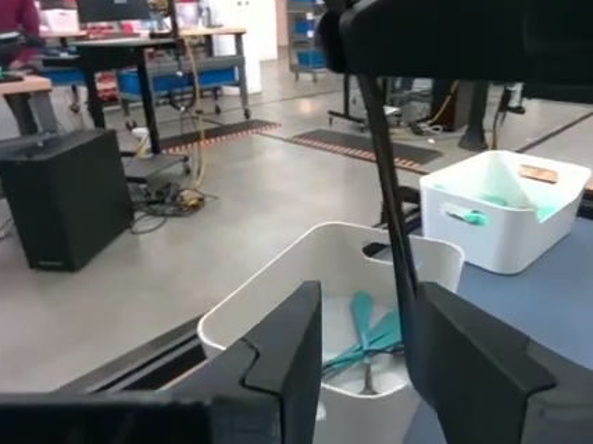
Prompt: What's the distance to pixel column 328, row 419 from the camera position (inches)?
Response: 9.8 in

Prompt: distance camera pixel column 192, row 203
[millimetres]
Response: 2805 mm

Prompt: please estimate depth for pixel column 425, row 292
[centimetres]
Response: 9.7 cm

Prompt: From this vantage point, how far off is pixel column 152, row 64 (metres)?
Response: 3.348 m

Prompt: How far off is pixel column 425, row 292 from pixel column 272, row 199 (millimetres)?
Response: 2810 mm

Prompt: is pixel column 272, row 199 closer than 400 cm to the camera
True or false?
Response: true

